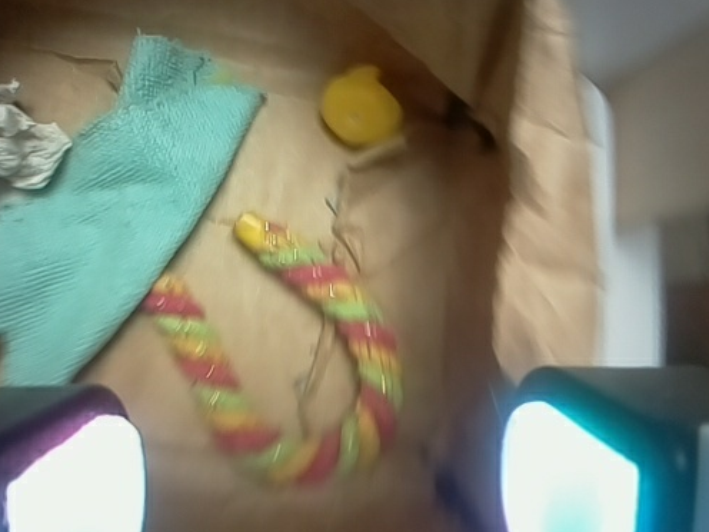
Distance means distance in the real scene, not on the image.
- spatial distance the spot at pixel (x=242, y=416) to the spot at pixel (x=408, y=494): 2.9 inches
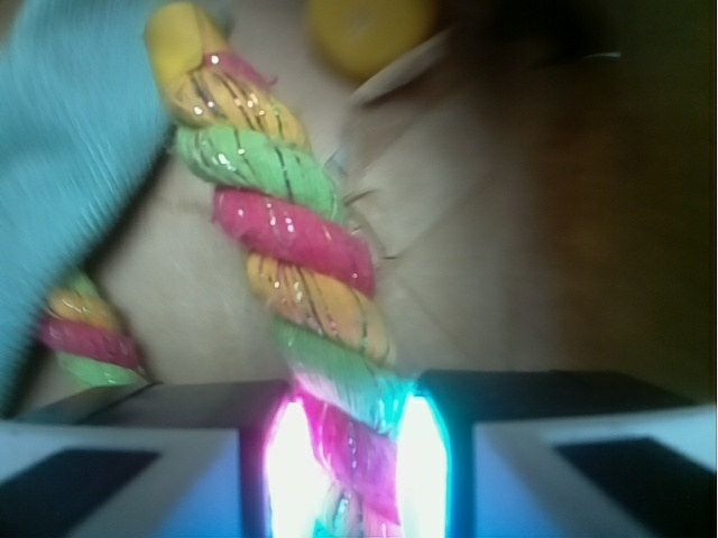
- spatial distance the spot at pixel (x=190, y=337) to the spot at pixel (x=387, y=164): 3.0 inches
